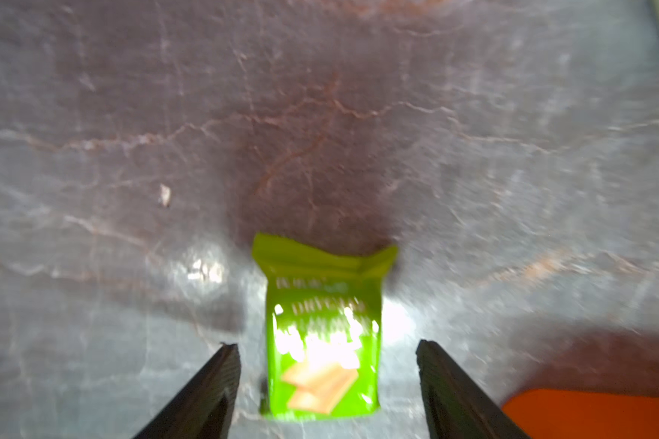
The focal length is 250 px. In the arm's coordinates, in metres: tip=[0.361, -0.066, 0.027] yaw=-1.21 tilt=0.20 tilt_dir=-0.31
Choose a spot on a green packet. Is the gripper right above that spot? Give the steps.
Green packet: at (323, 311)
Where the gripper would land: (329, 355)
Error right in the image ≈ -0.002 m
Error up in the image ≈ 0.019 m
Image right, in the arm's axes = (cos(yaw), sin(yaw)) = (cos(-1.21), sin(-1.21)) = (0.353, -0.936)
Image up, in the arm's axes = (-sin(yaw), cos(yaw)) = (0.936, 0.353)
Move = error right × image right + error up × image up = -0.002 × (0.353, -0.936) + 0.019 × (0.936, 0.353) = (0.017, 0.009) m
Target = tip + move = (0.361, -0.066) + (0.017, 0.009) = (0.378, -0.057) m
Distance to move = √(0.017² + 0.009²) = 0.019 m
Lined up (within 0.02 m)? 0.019 < 0.02, so yes
